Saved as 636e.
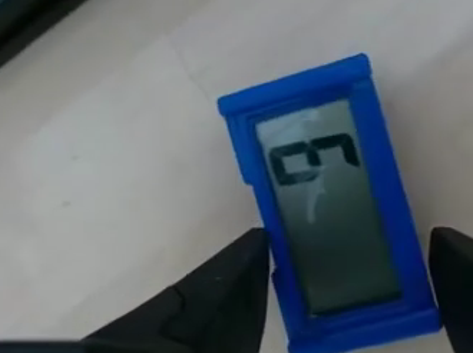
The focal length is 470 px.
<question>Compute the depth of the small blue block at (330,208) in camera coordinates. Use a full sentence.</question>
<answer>From the viewpoint of this photo, the small blue block at (330,208) is 10.2 cm away.</answer>
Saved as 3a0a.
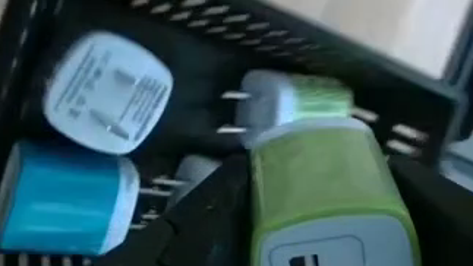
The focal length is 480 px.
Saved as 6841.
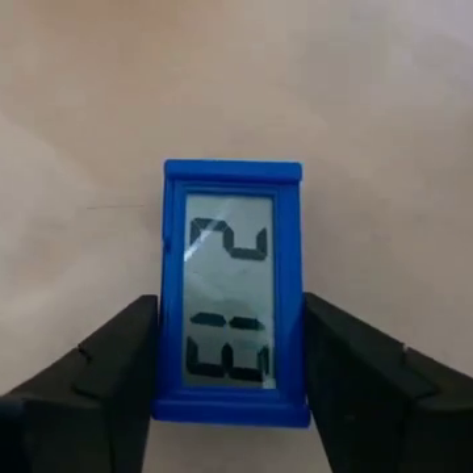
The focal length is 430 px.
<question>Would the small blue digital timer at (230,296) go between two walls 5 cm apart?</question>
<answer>Yes.</answer>
